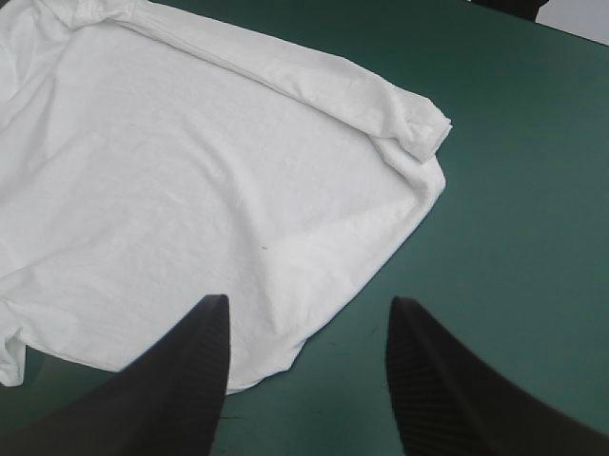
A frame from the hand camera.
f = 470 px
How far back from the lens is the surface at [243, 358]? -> Approx. 41.1 cm.
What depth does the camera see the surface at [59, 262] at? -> Approx. 45.4 cm.
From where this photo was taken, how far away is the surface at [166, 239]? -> Approx. 45.9 cm.
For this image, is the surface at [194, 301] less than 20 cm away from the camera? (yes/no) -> No.
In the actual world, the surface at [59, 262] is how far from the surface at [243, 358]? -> Approx. 20.2 cm.
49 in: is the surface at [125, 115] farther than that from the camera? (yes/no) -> No.
